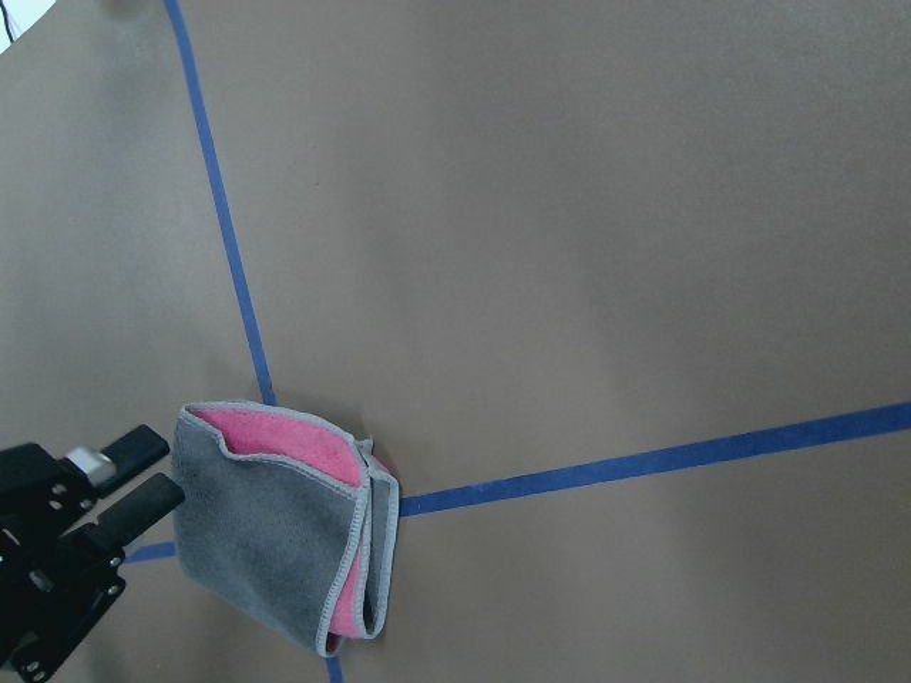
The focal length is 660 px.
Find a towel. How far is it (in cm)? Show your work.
Location: (286, 522)
Edges: (268, 626), (294, 412)
Apparent size = sqrt((294 - 268)^2 + (626 - 412)^2) = 216 px
Physical size: about 12.9 cm
Depth = focal length * physical size / apparent size = 660 * 12.9 / 216 = 39.4 cm
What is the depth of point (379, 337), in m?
0.359
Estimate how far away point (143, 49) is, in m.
0.437
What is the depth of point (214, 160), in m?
0.411
